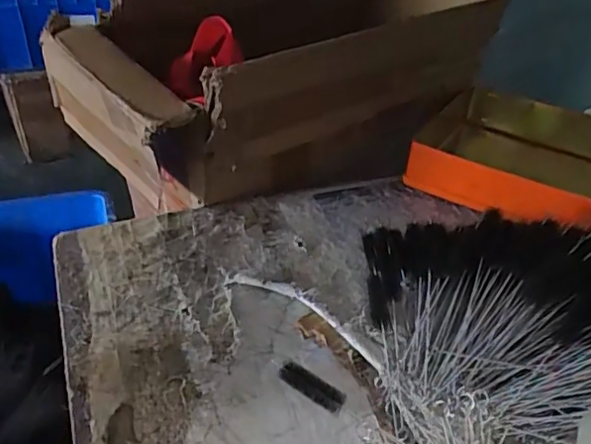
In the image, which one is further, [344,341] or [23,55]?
[23,55]

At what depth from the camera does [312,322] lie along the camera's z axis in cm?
53.9

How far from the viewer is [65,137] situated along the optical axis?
1.901m

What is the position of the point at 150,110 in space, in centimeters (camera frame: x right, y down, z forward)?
(-14.7, -11.4, 57.2)

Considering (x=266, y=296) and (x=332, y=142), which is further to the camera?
(x=332, y=142)

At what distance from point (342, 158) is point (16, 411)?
628mm

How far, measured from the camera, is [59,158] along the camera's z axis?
6.522 ft

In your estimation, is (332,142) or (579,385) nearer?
(579,385)

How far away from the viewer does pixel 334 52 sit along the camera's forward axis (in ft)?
1.995

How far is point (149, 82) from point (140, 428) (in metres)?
0.349

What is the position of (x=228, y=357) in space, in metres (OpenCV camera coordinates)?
(-0.061, 0.122, 0.506)

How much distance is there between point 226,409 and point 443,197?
391mm

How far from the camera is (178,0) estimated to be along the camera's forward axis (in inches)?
29.17

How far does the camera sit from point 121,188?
6.494ft

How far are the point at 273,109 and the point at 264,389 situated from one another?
11.89 inches

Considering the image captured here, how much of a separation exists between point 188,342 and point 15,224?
2.160 ft

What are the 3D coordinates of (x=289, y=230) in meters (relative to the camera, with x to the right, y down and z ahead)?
(-0.007, 0.010, 0.644)

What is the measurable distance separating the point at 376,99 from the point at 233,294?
31.4 cm

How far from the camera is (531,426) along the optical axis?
44.5 centimetres

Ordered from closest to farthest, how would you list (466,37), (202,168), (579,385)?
(579,385)
(202,168)
(466,37)

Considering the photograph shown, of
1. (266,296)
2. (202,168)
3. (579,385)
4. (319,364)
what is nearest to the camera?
(579,385)

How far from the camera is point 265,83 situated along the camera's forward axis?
0.579 meters

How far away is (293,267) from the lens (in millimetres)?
599
